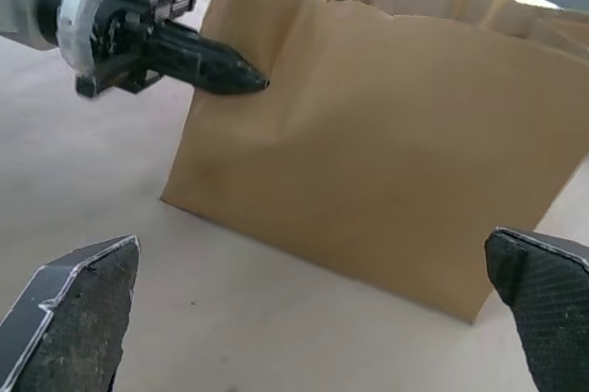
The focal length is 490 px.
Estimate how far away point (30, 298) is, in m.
0.069
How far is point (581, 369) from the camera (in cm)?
7.3
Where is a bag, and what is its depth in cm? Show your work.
Pixel: (414, 128)
Opposite edges: (204, 25), (570, 173)
Apparent size = √((570 − 204)² + (173 − 25)²) = 395 px
Actual size ≈ 20.8 cm
Depth = focal length × actual size / apparent size = 490 × 20.8 / 395 = 25.8 cm
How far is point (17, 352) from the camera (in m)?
0.061
